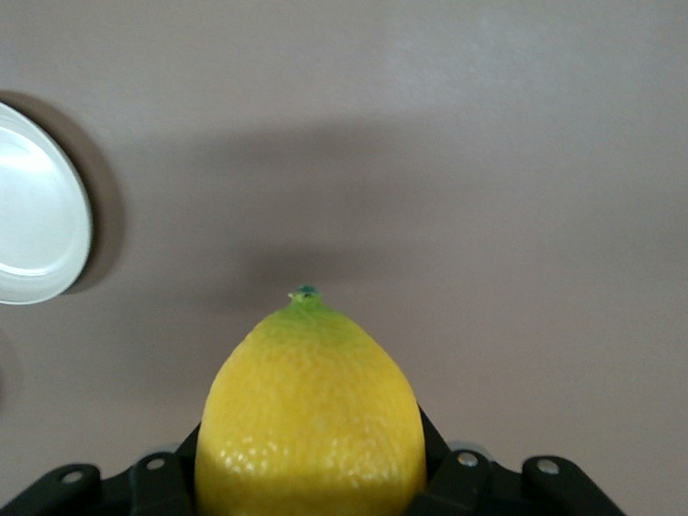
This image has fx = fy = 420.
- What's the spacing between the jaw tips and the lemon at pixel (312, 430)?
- Something like 8 centimeters.
